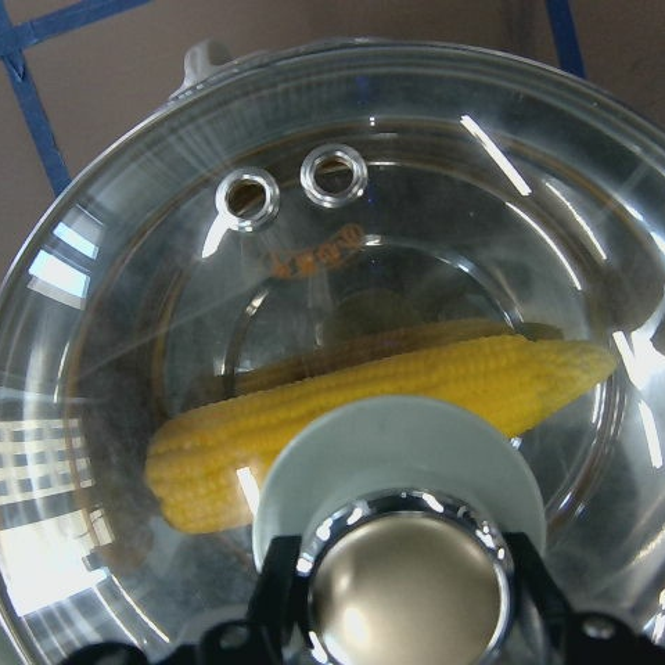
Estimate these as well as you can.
Input: Do the fingers need to come up or go down in the wrist cam's view to aim at the corn near x=510, y=380? Tell me briefly.
Output: Head up to aim at the corn near x=510, y=380.
Input: Quick one: is the corn near x=510, y=380 leftward of the tool tip? Write 1 for yes and 0 for no.
Output: 0
Input: How far is the corn near x=510, y=380 in front of your fingers, counting only the direction they point? Tell me briefly.
Output: The corn near x=510, y=380 is 2.9in ahead.
